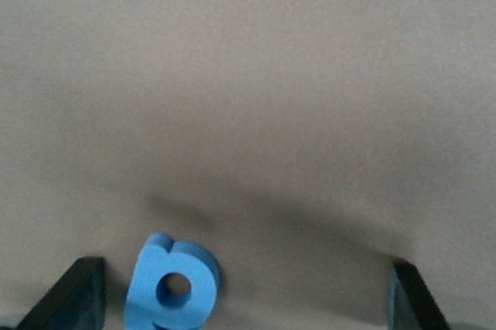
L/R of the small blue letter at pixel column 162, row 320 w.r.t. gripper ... left
